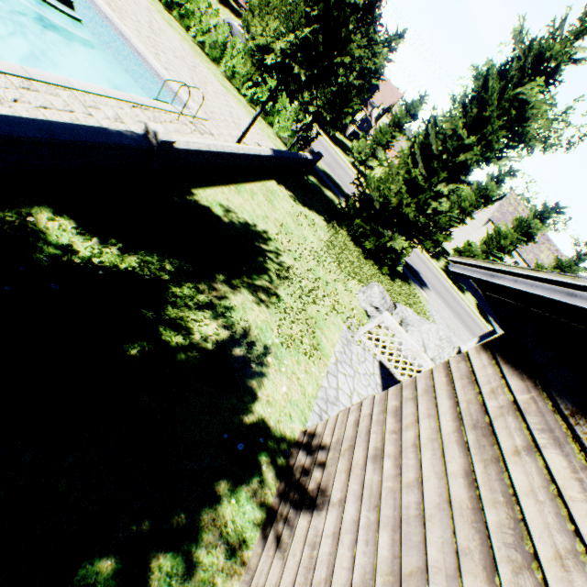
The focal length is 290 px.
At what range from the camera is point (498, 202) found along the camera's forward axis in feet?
139

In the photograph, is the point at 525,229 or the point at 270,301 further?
the point at 525,229

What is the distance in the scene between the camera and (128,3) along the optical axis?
12.2 m

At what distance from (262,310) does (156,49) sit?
11.8 meters

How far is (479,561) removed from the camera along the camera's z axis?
1871mm

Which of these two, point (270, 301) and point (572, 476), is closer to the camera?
point (572, 476)

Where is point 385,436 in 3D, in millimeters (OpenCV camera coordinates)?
(1075, 1663, 3422)

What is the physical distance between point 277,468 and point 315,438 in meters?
0.70

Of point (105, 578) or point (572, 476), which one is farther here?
point (105, 578)

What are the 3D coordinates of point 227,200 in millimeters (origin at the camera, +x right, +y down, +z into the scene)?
(-1846, -2585, 8148)

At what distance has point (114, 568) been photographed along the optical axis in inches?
105

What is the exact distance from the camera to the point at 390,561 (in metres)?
2.27

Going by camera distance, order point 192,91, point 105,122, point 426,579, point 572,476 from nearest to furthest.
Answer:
1. point 572,476
2. point 426,579
3. point 105,122
4. point 192,91

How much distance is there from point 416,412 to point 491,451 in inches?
39.5

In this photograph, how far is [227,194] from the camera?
8.34m

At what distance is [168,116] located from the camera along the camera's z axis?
862cm

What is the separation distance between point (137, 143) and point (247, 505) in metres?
6.13

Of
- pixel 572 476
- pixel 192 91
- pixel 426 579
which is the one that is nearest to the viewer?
pixel 572 476

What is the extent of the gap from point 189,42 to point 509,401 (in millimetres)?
20198

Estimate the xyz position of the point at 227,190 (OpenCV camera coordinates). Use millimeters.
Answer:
(-1908, -3002, 8539)

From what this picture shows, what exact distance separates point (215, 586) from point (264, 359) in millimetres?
3090

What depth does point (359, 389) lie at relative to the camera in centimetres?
722

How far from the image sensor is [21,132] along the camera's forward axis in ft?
12.3
